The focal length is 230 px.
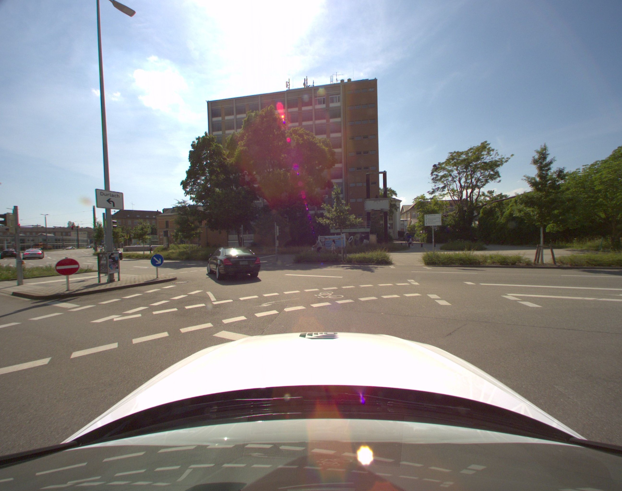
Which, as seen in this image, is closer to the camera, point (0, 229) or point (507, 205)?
point (507, 205)

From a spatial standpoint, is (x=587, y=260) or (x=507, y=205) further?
(x=507, y=205)

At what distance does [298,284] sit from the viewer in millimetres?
8949

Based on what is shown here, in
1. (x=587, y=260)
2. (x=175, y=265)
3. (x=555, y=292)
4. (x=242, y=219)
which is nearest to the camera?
(x=555, y=292)

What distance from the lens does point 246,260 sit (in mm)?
10082

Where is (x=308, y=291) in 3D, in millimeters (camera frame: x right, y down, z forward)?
(-217, 1537, 7626)

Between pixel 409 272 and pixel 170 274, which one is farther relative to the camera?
pixel 170 274

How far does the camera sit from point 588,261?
496 inches

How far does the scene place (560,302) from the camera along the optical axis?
5.63m

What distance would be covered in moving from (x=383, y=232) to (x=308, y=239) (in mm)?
13565

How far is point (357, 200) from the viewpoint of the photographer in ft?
180

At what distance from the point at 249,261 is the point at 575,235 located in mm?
35934

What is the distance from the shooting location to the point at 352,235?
2819cm

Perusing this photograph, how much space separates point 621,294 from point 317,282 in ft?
29.1

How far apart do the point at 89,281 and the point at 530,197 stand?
22.6 meters

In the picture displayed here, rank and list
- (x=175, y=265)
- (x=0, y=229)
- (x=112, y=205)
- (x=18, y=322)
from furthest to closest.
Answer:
(x=0, y=229), (x=175, y=265), (x=112, y=205), (x=18, y=322)

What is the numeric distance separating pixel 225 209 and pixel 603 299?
93.2 ft

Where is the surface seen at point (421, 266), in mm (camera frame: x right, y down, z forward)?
(6711, 1381, 14696)

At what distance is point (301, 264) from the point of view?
1793cm

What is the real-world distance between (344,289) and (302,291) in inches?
56.4

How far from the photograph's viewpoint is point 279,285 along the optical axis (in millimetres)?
8845

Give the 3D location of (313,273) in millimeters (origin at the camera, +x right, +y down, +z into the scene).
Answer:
(-120, 1526, 12391)

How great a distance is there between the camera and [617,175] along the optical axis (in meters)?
16.2
